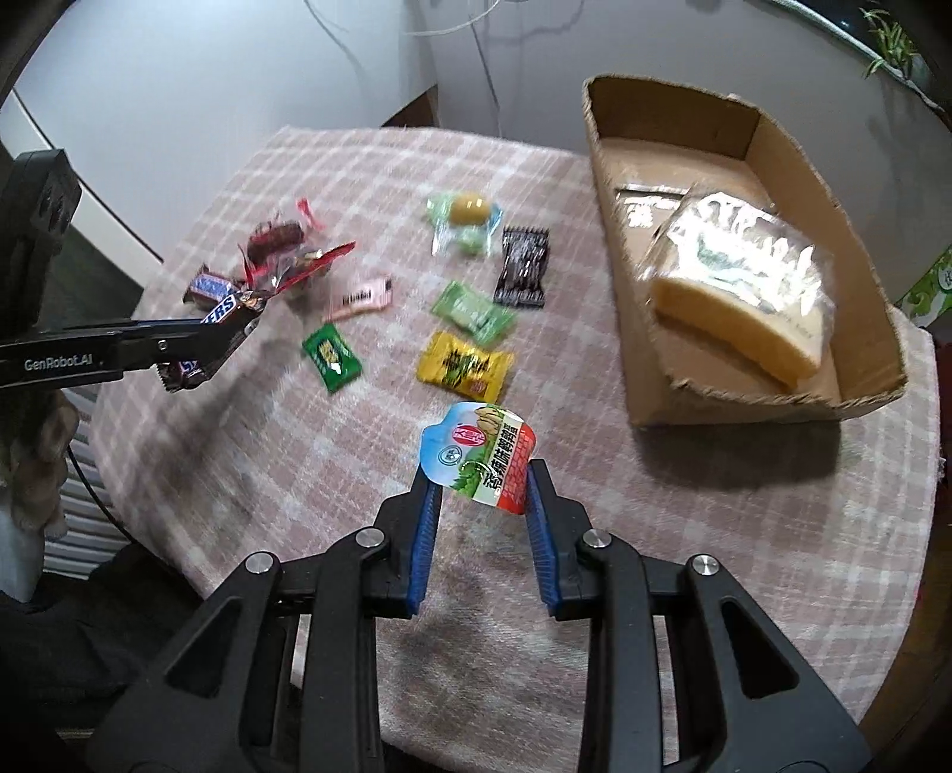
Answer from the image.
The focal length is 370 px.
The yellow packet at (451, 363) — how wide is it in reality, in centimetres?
Around 2.5cm across.
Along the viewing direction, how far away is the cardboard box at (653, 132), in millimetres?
Maybe 234mm.
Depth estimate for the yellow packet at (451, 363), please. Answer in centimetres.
Around 18.7cm.
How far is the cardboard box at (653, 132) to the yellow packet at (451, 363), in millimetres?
Around 260mm.
